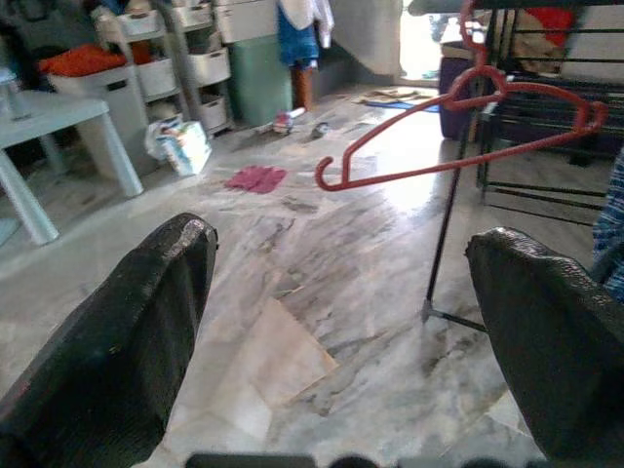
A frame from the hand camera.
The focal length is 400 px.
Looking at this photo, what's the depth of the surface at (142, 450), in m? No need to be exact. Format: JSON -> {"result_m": 0.07}
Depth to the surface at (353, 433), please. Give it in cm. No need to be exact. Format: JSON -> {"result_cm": 87}
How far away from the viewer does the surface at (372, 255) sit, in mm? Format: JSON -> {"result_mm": 1355}
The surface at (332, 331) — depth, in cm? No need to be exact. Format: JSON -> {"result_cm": 111}
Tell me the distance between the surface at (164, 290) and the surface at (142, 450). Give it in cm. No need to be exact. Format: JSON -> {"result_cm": 3}
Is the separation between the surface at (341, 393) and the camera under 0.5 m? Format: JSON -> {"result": false}
